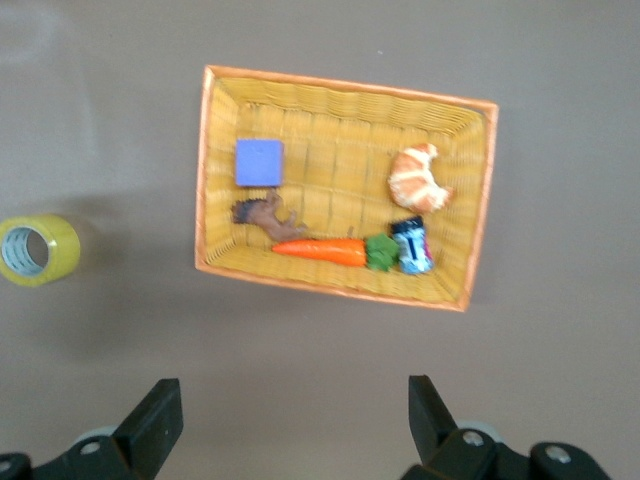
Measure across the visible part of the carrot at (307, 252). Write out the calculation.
Physical size ≈ 13.7 cm
Opposite edges: (275, 252), (365, 252)
Size in the image = 365 - 275 = 90 px
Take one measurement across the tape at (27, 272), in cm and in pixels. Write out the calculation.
Physical size ≈ 10.3 cm
Opposite edges: (40, 215), (40, 284)
Size in the image = 284 - 215 = 69 px
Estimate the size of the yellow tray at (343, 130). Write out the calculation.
Physical size ≈ 39.4 cm
Opposite edges: (198, 169), (487, 207)
Size in the image = sqrt((487 - 198)^2 + (207 - 169)^2) = 291 px
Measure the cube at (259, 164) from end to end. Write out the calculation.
Physical size ≈ 6.4 cm
Opposite edges: (259, 139), (259, 186)
Size in the image = 186 - 139 = 47 px
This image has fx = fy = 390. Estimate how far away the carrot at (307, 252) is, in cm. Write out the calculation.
Depth = focal length * physical size / size in the image = 390 * 13.7 / 90 = 59.4 cm
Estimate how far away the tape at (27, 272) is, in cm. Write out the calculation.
Depth = focal length * physical size / size in the image = 390 * 10.3 / 69 = 58.2 cm
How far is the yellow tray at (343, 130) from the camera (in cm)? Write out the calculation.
Depth = focal length * physical size / size in the image = 390 * 39.4 / 291 = 52.8 cm
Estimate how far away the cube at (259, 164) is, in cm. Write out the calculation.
Depth = focal length * physical size / size in the image = 390 * 6.4 / 47 = 53.1 cm
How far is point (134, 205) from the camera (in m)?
0.611
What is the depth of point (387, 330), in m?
0.607
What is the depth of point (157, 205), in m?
0.609
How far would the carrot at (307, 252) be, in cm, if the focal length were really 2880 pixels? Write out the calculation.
Depth = focal length * physical size / size in the image = 2880 * 13.7 / 90 = 438.4 cm
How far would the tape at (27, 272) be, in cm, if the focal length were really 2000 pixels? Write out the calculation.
Depth = focal length * physical size / size in the image = 2000 * 10.3 / 69 = 298.6 cm
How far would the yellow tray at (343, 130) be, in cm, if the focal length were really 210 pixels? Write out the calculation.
Depth = focal length * physical size / size in the image = 210 * 39.4 / 291 = 28.4 cm
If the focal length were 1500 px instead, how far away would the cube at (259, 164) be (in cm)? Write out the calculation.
Depth = focal length * physical size / size in the image = 1500 * 6.4 / 47 = 204.3 cm
